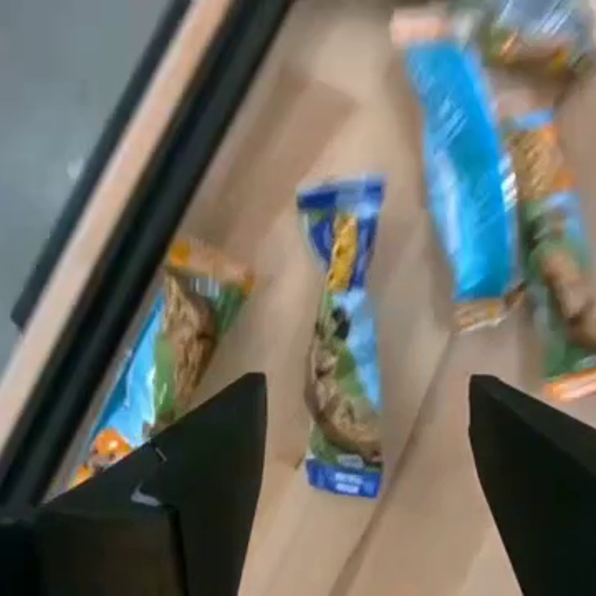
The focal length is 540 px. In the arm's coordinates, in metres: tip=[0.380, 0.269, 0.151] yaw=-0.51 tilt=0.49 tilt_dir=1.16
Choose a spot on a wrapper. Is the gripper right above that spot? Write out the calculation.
Wrapper: at (338, 204)
Where the gripper would land: (359, 387)
Offset right in the image ≈ -0.009 m
Offset up in the image ≈ 0.073 m
Image right, in the arm's axes = (cos(yaw), sin(yaw)) = (cos(-0.51), sin(-0.51)) = (0.873, -0.488)
Image up, in the arm's axes = (-sin(yaw), cos(yaw)) = (0.488, 0.873)
Move = offset right · image right + offset up · image up = -0.009 · (0.873, -0.488) + 0.073 · (0.488, 0.873) = (0.028, 0.068) m
Goal = tip + move = (0.380, 0.269) + (0.028, 0.068) = (0.408, 0.337) m
Length of the move = √(0.028² + 0.068²) = 0.074 m
Lined up (within 0.02 m)? 0.074 ≥ 0.02, so no
